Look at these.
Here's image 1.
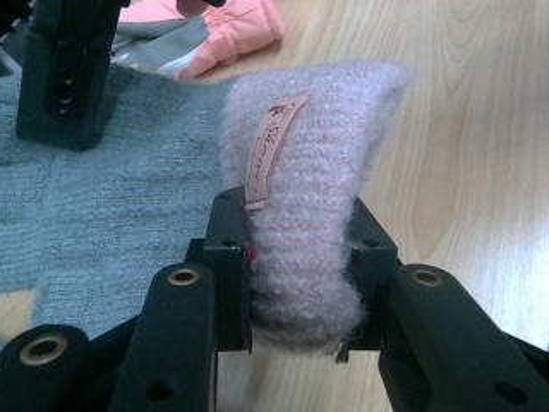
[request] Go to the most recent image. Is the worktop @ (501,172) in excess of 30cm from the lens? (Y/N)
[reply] N
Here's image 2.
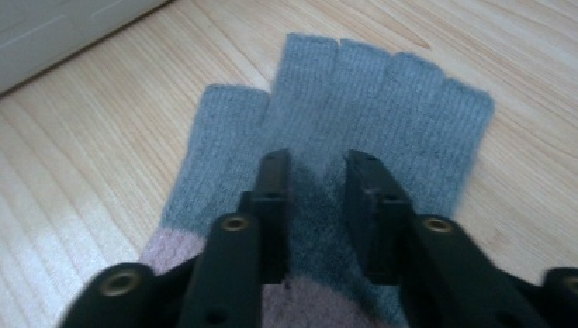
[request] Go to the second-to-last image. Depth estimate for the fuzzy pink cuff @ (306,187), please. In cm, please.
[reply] Estimated at 8.8cm.
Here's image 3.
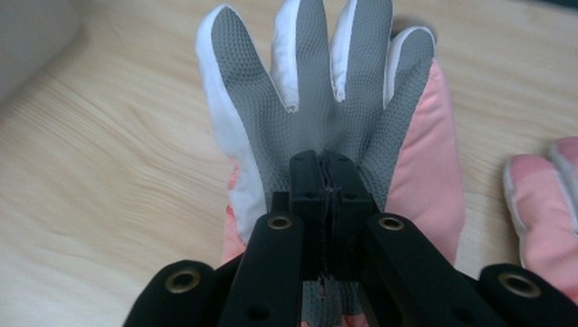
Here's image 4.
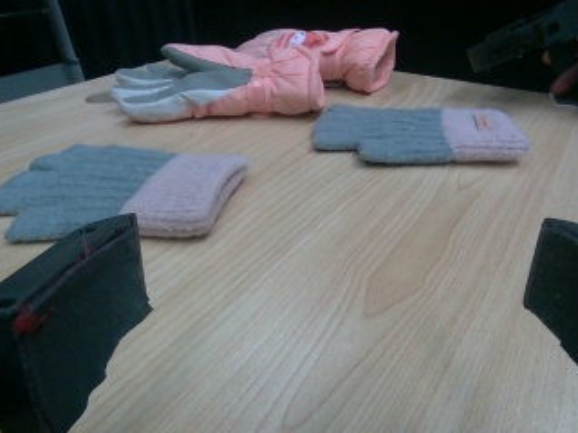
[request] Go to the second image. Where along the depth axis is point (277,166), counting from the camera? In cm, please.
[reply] Looks like 8.8cm.
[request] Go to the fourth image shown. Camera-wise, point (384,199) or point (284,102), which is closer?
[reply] Closer: point (384,199)
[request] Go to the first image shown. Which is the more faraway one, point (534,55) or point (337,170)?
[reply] It's point (534,55).
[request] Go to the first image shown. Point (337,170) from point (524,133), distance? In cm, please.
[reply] Approximately 21.6cm.
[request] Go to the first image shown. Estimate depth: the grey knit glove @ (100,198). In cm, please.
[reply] Approximately 12.2cm.
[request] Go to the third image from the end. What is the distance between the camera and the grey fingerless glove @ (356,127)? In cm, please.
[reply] It's 10.8cm away.
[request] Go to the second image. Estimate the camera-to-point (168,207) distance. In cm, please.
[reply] 11.2cm.
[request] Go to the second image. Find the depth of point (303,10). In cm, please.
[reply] The camera is 16.0cm from point (303,10).
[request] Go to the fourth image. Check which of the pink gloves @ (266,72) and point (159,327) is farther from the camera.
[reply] That's the pink gloves @ (266,72).
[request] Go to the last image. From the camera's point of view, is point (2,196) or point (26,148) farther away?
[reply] Point (26,148) lies farther out.
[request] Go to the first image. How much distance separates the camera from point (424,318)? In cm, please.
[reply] Close to 6.2cm.
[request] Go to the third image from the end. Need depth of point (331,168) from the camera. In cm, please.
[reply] It's about 10.1cm away.
